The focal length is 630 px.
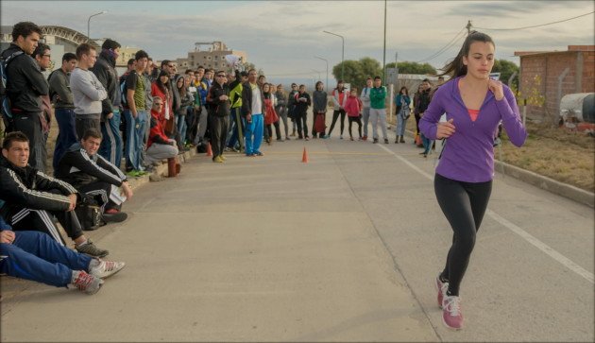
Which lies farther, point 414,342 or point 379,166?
point 379,166

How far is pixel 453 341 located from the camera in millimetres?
4074

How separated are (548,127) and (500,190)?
44.4 feet

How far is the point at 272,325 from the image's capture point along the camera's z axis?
168 inches

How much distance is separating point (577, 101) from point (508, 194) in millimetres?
11459

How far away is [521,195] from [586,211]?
50.9 inches

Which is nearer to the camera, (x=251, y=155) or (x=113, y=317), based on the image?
(x=113, y=317)

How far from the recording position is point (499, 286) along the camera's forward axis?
525cm

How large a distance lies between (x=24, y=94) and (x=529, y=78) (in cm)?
2469

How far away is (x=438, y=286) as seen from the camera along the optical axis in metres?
4.75

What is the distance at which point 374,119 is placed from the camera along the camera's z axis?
19312 millimetres

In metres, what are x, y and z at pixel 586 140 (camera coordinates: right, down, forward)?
(8.37, -0.90, 18.23)

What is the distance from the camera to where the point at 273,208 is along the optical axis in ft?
28.0

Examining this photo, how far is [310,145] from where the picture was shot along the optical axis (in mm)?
18328

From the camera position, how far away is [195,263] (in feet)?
19.0

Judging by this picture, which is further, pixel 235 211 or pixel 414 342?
pixel 235 211

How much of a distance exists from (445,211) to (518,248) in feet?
8.10

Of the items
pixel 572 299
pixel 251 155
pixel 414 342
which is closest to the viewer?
pixel 414 342

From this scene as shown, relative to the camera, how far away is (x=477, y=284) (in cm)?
530

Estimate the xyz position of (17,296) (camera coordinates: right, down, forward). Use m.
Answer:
(-2.14, 0.95, 4.80)

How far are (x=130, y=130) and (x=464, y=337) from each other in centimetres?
751

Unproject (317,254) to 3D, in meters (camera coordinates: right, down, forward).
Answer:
(0.20, 0.81, 6.15)

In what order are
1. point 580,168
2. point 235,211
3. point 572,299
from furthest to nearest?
point 580,168, point 235,211, point 572,299
